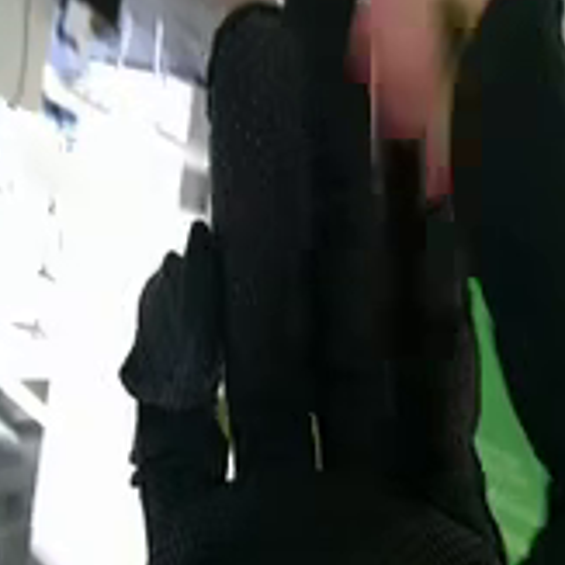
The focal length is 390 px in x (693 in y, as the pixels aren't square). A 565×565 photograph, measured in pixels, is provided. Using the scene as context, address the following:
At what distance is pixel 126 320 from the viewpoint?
285.8 cm

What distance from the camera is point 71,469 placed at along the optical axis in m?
3.028

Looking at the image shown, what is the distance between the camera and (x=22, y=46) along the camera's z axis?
1699 mm

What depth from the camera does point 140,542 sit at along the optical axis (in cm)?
272.7
